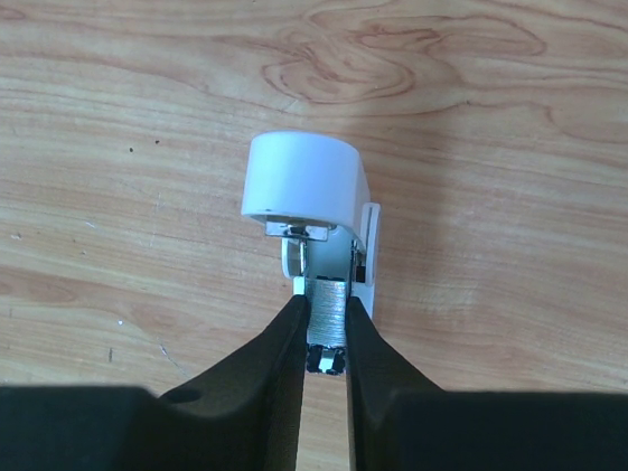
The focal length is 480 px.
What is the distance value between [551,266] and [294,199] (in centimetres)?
10.8

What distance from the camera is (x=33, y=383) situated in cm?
21.5

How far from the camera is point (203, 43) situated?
5.98 inches

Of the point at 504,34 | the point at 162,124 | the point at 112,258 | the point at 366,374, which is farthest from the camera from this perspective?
the point at 112,258

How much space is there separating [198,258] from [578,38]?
0.461ft

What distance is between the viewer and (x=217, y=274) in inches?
7.03

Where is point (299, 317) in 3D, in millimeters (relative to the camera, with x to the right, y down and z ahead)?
(-4, 21, 125)

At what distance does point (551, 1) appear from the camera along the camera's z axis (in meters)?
0.129

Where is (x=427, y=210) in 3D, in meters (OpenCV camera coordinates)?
(0.037, -0.008, 0.156)

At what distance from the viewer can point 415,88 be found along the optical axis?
0.144 metres

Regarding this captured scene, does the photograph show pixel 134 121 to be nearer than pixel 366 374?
No

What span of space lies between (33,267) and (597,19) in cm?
21.1

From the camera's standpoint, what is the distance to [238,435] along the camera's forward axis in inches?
2.00

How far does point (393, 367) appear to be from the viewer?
0.089 metres

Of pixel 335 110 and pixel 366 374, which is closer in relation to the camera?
pixel 366 374

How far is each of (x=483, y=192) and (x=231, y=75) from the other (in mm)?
88

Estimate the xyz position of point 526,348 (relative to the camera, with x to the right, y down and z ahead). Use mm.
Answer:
(75, 40, 165)

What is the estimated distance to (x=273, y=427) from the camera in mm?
73

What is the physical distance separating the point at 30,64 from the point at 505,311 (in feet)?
0.590

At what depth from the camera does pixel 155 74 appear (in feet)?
0.519

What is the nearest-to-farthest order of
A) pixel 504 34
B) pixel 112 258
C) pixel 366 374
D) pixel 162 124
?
pixel 366 374
pixel 504 34
pixel 162 124
pixel 112 258

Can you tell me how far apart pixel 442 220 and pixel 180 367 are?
4.69 inches

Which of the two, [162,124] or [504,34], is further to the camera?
[162,124]
